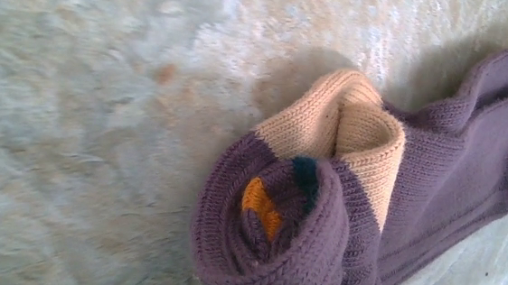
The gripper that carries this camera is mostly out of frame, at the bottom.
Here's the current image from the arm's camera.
What left-right shift would put the TCP in line with the purple tan-toed sock? -> Right 2.0 centimeters
What's the vertical misalignment between the gripper heading and the purple tan-toed sock, seen in the wrist cam? -> Up 2.6 centimeters
In the direction the fingers point, how far is the purple tan-toed sock ahead of the jaws? -> Around 0.7 centimeters
